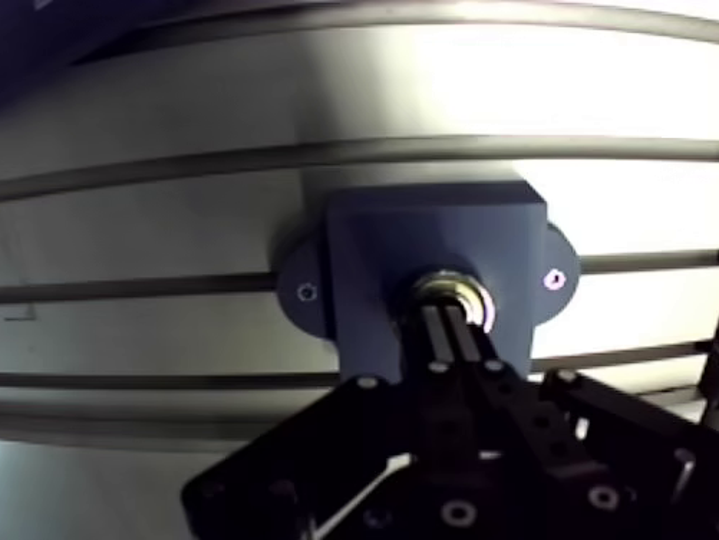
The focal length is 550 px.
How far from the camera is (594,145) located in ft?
0.647

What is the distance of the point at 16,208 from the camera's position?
199 mm

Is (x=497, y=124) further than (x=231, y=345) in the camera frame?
No

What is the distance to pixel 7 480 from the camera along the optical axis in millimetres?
260

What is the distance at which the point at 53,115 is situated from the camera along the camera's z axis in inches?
7.18

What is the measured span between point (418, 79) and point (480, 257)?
65mm

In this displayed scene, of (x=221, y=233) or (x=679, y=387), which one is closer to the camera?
(x=221, y=233)

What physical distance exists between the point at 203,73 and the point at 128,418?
0.171 metres

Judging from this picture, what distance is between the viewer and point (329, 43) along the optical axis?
0.175 m

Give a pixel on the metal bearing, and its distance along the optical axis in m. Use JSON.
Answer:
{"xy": [477, 299], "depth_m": 0.183}

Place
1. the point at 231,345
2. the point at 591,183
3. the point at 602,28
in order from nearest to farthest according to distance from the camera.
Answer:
the point at 602,28, the point at 591,183, the point at 231,345

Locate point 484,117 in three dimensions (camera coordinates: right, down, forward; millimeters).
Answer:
(44, -54, 187)

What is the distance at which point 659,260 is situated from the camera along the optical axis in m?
0.219

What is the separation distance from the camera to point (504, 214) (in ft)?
0.589

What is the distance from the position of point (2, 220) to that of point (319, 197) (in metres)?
0.139

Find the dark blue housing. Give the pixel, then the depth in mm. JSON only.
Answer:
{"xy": [434, 237], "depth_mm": 182}

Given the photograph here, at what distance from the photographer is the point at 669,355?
0.789 ft

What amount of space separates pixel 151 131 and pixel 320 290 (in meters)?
0.087

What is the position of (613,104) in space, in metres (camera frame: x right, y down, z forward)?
(0.095, -0.062, 0.184)
